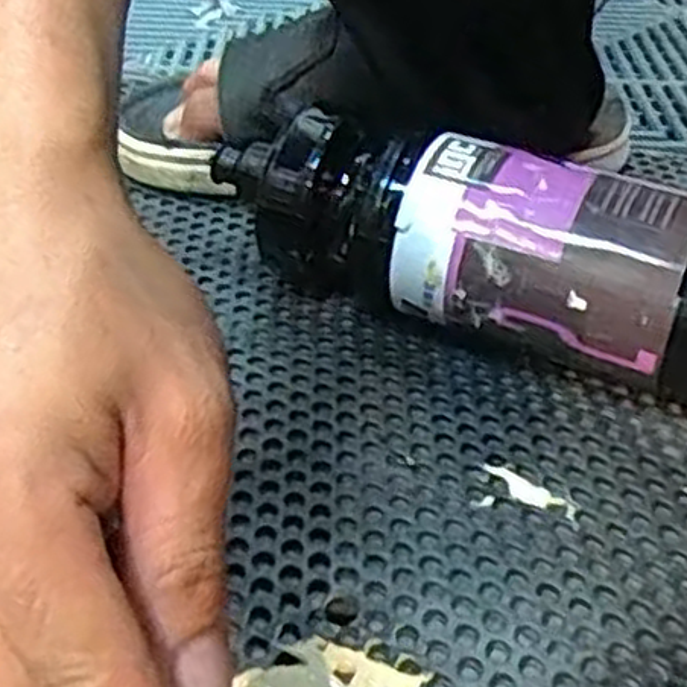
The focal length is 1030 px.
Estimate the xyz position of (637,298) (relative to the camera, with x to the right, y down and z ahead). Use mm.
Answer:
(106, -17, 378)

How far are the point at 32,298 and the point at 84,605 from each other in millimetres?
63

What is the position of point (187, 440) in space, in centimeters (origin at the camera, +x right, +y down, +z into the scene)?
(-3.3, 2.0, 21.9)

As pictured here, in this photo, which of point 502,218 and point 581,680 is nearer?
point 581,680

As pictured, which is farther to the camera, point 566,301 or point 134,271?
point 566,301

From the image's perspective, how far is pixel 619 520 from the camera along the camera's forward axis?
0.374 m

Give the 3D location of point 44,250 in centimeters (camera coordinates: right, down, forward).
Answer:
(-6.5, -2.0, 22.3)

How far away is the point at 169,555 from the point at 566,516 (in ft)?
0.637

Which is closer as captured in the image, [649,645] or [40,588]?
[40,588]

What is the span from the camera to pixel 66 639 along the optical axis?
0.196 m

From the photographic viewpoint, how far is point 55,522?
0.197 metres

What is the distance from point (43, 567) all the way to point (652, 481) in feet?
0.845

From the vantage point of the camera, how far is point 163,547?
0.218m

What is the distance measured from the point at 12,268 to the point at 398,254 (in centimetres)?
21.4

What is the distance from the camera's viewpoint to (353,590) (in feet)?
1.147

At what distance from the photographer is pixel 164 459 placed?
21.8 centimetres

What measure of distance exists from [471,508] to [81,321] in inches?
7.90

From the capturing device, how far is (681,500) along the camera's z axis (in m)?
0.383

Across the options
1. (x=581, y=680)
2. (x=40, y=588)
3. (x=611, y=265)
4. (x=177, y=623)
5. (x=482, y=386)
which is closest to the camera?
(x=40, y=588)

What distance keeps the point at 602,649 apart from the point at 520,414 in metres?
0.108

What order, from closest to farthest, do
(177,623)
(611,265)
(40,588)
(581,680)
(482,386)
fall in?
(40,588) < (177,623) < (581,680) < (611,265) < (482,386)

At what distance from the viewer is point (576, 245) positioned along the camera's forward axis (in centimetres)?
38.7

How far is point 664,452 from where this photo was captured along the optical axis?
0.400 metres
